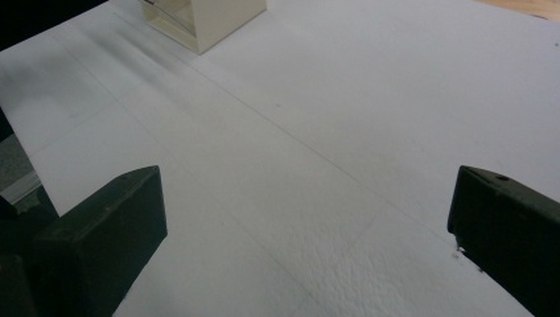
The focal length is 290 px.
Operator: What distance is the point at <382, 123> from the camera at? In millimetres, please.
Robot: 269mm
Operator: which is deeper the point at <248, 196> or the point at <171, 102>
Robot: the point at <171, 102>
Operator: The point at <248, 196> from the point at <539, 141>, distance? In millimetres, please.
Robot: 248mm
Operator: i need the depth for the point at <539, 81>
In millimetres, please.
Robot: 275mm
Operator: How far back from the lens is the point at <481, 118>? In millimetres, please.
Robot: 258mm
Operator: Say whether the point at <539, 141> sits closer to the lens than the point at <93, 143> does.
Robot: yes
